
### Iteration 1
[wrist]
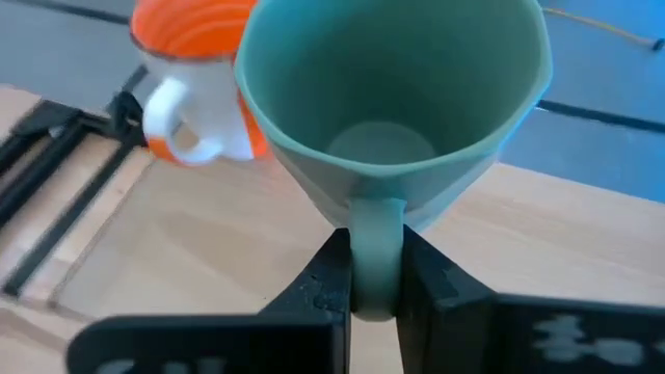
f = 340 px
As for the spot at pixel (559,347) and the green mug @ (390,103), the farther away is the green mug @ (390,103).

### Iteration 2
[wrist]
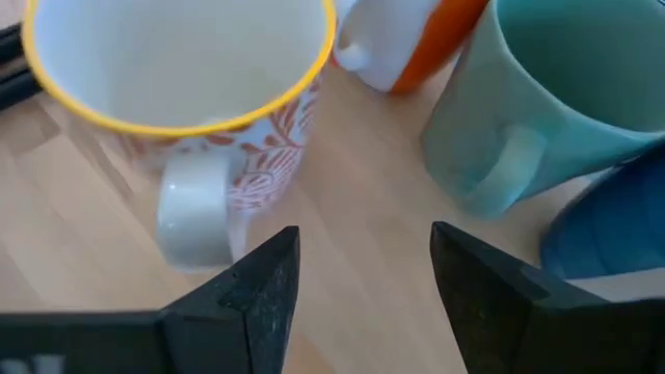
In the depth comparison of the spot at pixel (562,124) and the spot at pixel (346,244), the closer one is the spot at pixel (562,124).
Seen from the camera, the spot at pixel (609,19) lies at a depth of 15.5 centimeters.
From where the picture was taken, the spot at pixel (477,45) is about 15.2 centimeters away.
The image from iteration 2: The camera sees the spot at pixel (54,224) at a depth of 30.2 centimeters.
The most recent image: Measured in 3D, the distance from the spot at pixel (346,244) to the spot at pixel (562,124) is 22.7 centimeters.
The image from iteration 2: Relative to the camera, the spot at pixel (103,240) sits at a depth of 30.2 centimeters.
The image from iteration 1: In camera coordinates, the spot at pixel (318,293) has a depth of 6.5 centimeters.
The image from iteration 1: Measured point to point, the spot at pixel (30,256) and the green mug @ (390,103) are 42.5 centimeters apart.
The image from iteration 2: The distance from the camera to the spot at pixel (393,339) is 30.0 centimeters.
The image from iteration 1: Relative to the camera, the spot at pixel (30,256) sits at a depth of 36.4 centimeters.
